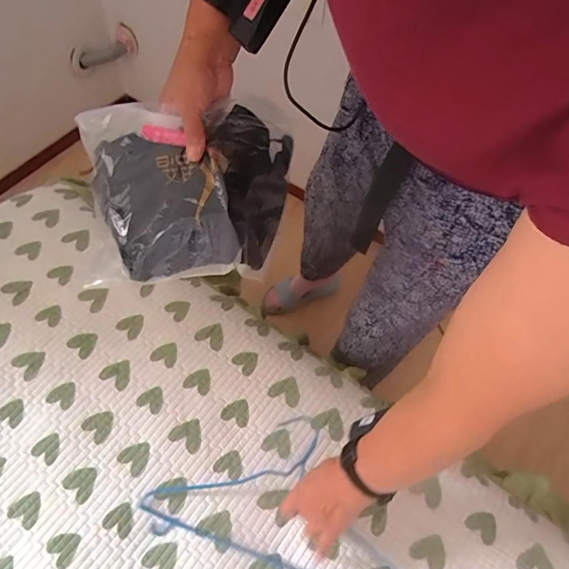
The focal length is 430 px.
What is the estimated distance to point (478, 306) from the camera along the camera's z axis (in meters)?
0.264

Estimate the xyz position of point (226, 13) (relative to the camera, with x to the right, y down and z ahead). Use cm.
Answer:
(-6.0, -27.4, 45.7)

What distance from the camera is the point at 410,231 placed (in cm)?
60.5

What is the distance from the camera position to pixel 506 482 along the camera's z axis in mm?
693

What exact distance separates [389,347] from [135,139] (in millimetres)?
537

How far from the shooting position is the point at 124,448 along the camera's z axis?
25.10 inches

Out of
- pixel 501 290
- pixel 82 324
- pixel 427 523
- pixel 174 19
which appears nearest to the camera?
pixel 501 290

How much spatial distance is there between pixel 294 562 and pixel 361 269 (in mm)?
821

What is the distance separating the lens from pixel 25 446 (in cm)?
63.0

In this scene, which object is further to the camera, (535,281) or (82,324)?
(82,324)

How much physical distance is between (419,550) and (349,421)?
200 millimetres

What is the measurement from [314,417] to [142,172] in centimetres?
44.2

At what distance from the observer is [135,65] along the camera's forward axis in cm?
165.9

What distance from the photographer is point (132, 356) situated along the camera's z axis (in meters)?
0.720

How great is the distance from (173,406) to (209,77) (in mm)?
476

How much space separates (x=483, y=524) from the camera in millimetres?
614

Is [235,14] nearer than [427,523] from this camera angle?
Yes

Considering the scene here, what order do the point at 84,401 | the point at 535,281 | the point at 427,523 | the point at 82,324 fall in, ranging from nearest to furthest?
1. the point at 535,281
2. the point at 427,523
3. the point at 84,401
4. the point at 82,324

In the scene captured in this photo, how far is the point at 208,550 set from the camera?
22.56 inches

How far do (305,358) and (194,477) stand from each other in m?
0.265

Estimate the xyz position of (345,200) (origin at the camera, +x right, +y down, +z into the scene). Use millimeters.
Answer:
(117, -161, 859)

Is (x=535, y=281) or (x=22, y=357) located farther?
(x=22, y=357)

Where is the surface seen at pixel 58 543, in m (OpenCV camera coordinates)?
(-0.314, 0.359, 0.561)
